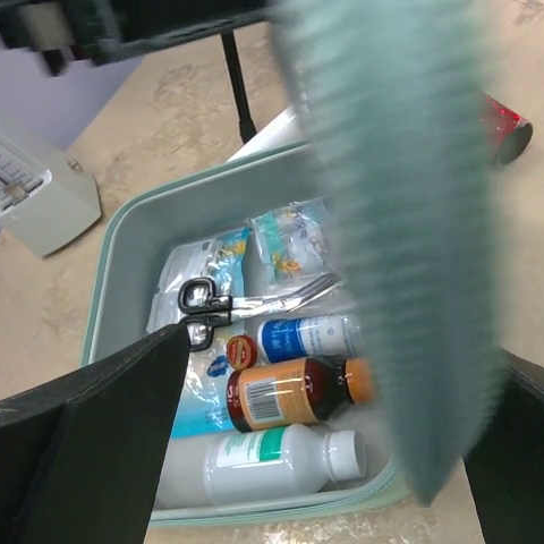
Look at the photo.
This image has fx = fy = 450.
### Tell me the sideways distance I'd have to cover to line up with the medicine kit located at (238, 229). Measure in mm.
Left by 66 mm.

### Tell me the gap between the fingertips and the brown bottle. Measure in mm.
145 mm.

### From the wrist camera view, how far is the scissors from the fingertips in mm?
218 mm.

### After going 87 mm forward, am I still short of the medicine kit located at (238, 229)? Yes or no?
Yes.

